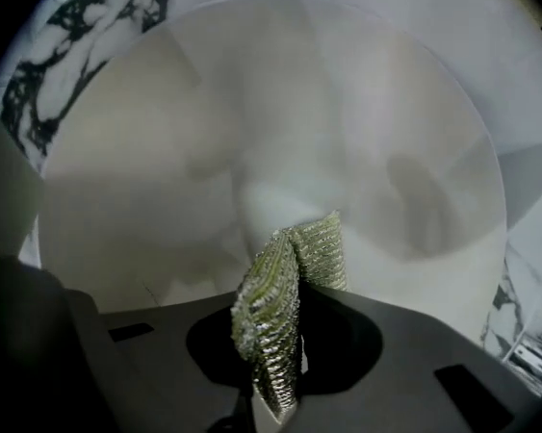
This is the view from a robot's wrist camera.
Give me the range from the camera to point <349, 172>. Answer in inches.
4.2 in.
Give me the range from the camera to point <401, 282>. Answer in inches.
4.5 in.
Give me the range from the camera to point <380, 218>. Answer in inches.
4.3 in.
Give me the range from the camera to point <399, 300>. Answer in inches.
4.6 in.
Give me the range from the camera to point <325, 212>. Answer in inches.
4.6 in.
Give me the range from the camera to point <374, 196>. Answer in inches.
4.2 in.
